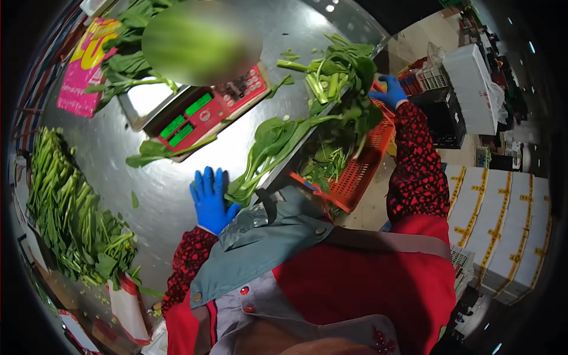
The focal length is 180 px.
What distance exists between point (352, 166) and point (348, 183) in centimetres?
9.9

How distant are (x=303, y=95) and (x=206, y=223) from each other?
0.415 meters

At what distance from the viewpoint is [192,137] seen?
1.243 feet

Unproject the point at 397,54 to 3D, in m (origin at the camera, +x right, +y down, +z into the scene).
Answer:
(1.133, -1.197, 1.266)

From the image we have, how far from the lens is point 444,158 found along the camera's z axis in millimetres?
1506

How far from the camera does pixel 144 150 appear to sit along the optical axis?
14.32 inches

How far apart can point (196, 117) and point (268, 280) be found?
1.169 feet

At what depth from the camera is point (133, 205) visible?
1.222 feet

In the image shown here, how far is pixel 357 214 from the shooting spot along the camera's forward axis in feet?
4.670

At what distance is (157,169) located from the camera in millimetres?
392

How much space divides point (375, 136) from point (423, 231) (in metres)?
0.744

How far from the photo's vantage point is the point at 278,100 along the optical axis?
44.4 centimetres

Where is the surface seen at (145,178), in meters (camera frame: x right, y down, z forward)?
(-0.371, 0.014, 0.380)

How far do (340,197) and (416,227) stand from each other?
2.040ft

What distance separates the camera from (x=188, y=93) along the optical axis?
31.4cm

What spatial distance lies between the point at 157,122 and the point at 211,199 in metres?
0.217

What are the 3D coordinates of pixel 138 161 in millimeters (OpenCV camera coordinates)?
(-384, -31, 362)

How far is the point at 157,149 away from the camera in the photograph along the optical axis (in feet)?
1.111

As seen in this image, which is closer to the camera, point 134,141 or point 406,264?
point 406,264
